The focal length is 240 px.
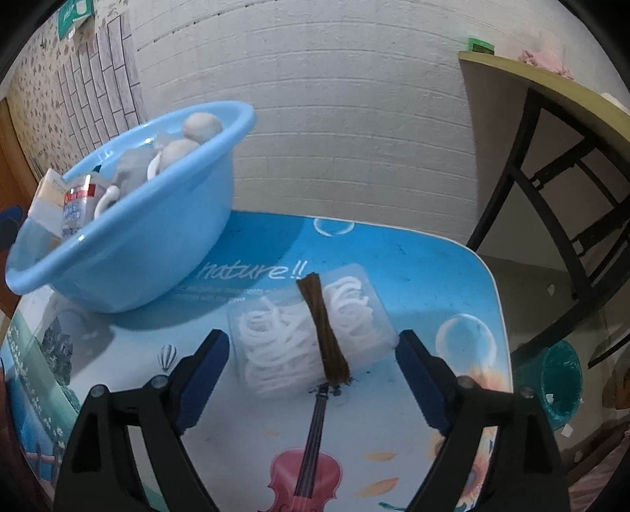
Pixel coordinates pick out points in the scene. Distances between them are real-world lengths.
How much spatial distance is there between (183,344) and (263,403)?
66mm

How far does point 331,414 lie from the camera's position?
109 millimetres

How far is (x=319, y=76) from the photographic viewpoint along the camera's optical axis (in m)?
0.445

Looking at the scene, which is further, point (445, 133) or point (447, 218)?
point (447, 218)

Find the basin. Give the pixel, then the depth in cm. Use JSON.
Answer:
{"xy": [150, 244], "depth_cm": 11.0}

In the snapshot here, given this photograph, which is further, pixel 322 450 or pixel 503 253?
pixel 503 253

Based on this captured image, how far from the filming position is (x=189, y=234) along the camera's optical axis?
0.444ft

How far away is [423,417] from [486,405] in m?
0.060

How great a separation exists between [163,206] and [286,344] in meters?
0.094

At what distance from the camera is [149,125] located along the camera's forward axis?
0.679 ft

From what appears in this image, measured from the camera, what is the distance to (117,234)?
0.074 meters

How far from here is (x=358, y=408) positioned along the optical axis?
111 millimetres

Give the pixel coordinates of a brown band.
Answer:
(323, 335)

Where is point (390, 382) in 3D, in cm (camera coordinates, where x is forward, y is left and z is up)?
(11.9, -4.3, -6.5)

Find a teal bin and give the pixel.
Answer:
(559, 382)

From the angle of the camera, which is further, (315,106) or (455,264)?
(315,106)

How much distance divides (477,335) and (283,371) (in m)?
0.128

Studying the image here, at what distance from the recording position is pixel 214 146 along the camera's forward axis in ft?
0.324

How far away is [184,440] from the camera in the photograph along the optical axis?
95 mm

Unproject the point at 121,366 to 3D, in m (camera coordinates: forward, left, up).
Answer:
(0.120, 0.136, -0.072)
